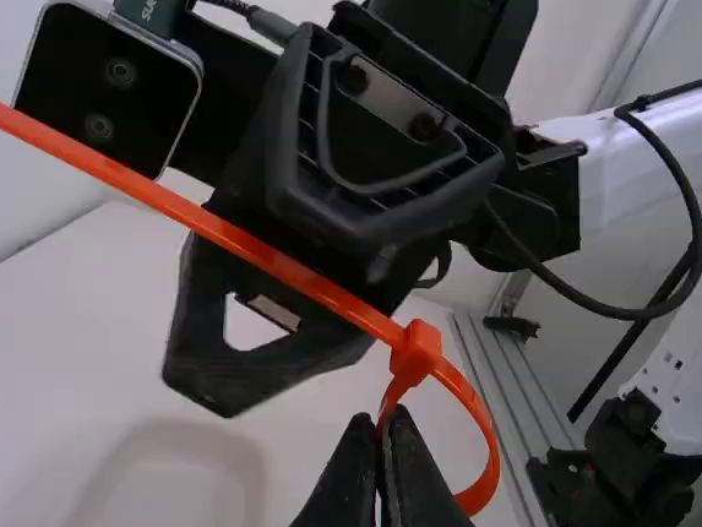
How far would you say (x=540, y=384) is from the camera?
737 millimetres

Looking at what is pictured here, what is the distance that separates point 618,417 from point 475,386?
311 mm

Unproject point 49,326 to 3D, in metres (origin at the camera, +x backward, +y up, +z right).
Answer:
(-0.558, -0.071, -0.341)

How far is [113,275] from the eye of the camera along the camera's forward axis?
0.694 metres

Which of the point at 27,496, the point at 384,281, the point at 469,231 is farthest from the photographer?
the point at 27,496

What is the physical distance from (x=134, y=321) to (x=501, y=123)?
57.6 cm

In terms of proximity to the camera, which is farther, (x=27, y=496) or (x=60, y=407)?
(x=60, y=407)

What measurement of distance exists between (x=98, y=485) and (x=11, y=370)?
17.5 cm

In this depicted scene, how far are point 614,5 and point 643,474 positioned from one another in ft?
2.442

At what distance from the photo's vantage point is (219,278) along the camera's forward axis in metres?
0.121

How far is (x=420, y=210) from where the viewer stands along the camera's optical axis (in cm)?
10.2

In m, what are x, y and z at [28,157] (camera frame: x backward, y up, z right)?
(-0.643, 0.139, -0.421)

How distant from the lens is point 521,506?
20.54 inches

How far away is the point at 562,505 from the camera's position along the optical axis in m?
0.487

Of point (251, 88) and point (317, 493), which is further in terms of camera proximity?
point (251, 88)

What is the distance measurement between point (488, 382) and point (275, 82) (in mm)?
671

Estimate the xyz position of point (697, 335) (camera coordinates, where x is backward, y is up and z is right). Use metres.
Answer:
(-0.357, -0.056, 0.272)

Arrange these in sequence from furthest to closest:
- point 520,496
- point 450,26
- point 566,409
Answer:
point 566,409 → point 520,496 → point 450,26

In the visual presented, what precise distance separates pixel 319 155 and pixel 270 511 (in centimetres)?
41.5

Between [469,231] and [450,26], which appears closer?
[450,26]

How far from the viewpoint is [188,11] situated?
15.0cm

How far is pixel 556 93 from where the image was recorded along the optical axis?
32.23 inches

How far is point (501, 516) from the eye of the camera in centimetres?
51.1
